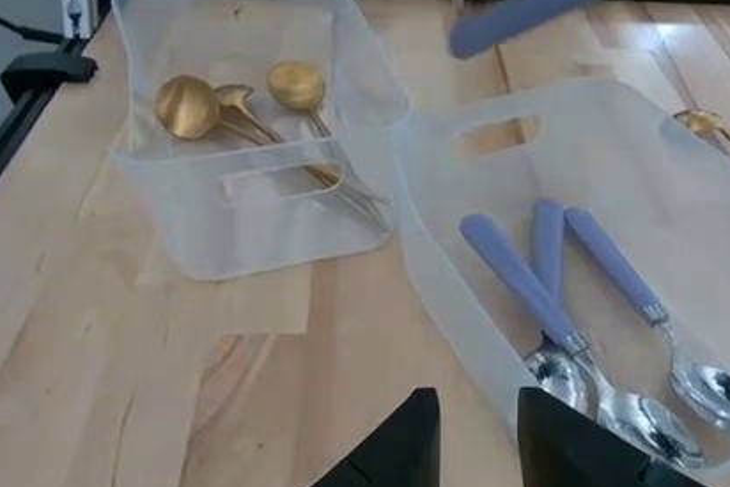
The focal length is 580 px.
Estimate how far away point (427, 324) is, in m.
0.303
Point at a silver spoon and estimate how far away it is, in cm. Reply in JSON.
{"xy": [635, 415], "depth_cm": 25.5}
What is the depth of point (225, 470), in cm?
24.5
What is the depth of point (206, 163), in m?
0.258
